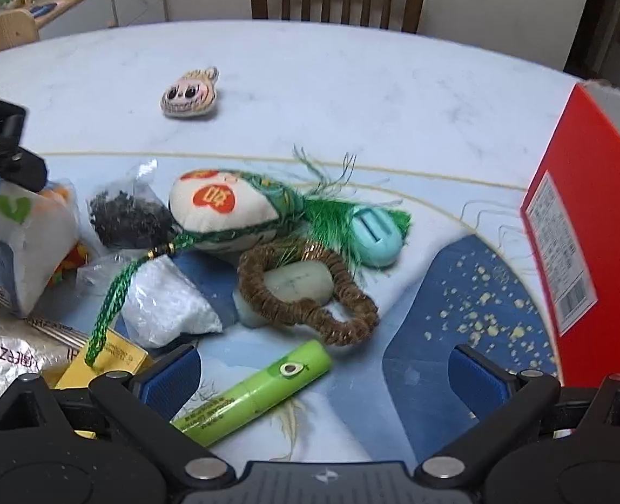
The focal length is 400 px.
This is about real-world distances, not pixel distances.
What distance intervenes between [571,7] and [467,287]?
1.240 m

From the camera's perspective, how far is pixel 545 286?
0.222 m

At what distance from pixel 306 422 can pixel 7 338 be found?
152 mm

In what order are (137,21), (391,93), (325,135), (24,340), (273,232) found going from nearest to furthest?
(24,340), (273,232), (325,135), (391,93), (137,21)

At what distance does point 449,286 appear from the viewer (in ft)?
0.739

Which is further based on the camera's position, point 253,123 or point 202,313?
point 253,123

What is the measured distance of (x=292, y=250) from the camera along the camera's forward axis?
0.218m

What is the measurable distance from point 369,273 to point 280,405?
0.092 metres

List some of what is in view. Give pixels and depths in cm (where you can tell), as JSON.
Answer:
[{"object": "green tassel", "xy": [222, 212], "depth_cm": 20.1}, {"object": "brown braided ring", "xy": [308, 293]}, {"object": "green tube", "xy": [260, 395], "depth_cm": 17.0}, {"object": "teal clip", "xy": [376, 239], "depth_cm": 22.6}]

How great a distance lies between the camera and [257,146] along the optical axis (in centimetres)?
30.3

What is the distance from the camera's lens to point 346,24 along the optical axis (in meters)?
0.981

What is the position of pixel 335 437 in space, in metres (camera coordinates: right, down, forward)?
(0.011, 0.085, 0.171)

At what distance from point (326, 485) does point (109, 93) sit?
43.0cm

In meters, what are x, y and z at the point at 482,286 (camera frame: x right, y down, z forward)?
(0.103, 0.021, 0.226)

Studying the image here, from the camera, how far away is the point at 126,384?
91 millimetres

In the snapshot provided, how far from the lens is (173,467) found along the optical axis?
0.184 ft

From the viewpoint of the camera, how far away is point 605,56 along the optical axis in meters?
2.104

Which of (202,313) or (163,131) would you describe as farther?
(163,131)
